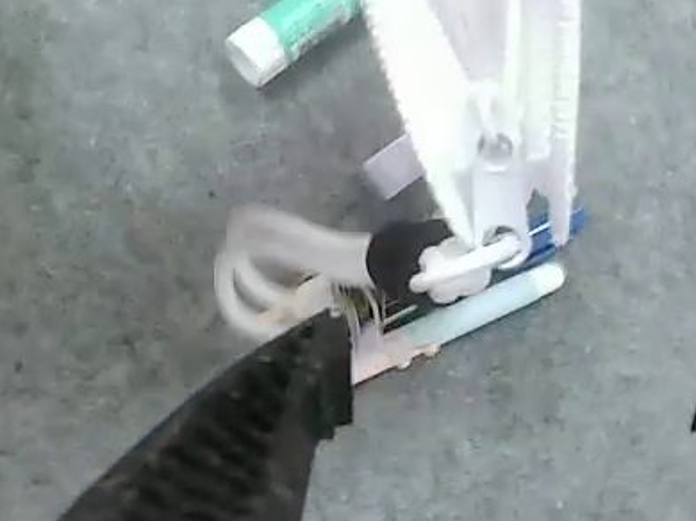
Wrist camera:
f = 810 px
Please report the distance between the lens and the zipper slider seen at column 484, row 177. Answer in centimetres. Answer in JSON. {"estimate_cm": 13.6}
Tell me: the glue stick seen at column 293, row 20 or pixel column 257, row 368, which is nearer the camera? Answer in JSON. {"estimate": "pixel column 257, row 368"}
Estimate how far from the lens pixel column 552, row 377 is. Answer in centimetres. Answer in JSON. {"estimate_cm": 32.2}
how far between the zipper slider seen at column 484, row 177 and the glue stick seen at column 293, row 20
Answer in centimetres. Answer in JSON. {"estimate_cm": 16.5}
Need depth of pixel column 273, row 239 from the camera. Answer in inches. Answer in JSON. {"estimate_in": 11.5}
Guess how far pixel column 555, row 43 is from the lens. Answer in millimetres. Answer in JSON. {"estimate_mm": 124}
